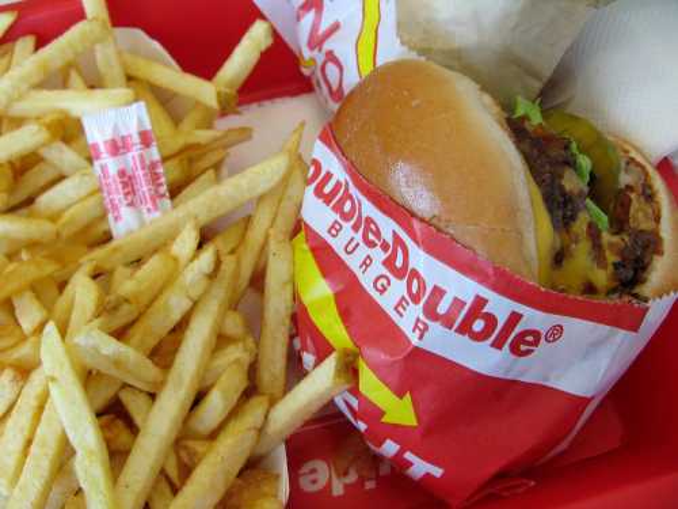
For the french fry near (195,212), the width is 1.0 centimeters.
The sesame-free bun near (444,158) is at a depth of 37.9 centimeters.
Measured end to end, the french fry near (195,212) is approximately 8.0 centimeters.
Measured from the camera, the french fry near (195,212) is 41.8 centimeters away.
